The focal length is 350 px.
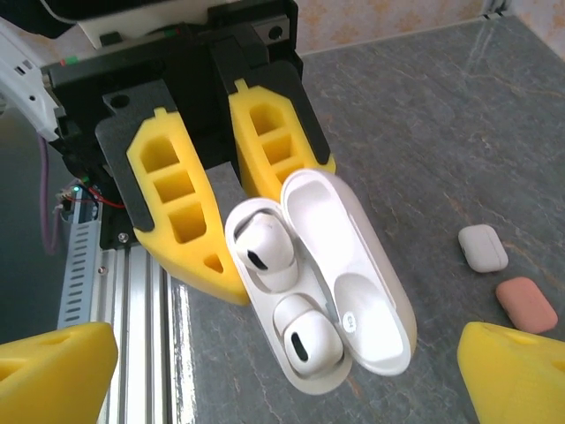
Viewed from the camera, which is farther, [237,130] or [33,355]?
[237,130]

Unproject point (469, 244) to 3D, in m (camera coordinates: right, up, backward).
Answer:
(0.222, -0.043, -0.417)

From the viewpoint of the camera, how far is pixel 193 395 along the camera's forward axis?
0.371 meters

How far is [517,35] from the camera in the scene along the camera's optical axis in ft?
2.128

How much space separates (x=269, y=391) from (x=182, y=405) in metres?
0.095

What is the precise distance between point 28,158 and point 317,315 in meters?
0.670

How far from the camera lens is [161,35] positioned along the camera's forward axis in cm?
12.1

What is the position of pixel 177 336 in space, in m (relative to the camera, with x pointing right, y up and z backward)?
(-0.129, -0.150, -0.406)

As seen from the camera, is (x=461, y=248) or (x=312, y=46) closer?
(x=461, y=248)

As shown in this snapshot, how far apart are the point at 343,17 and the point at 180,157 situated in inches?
28.38

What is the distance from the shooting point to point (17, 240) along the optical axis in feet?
1.631

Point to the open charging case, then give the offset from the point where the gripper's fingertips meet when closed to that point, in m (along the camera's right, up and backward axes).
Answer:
(357,256), offset (0.018, 0.023, 0.003)

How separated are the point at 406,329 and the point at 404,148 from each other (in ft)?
1.569

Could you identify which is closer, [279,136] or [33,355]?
[33,355]

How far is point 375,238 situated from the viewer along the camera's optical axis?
0.309ft

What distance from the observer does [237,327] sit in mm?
405

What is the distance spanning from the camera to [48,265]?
18.56 inches

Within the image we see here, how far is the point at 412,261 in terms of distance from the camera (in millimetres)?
430
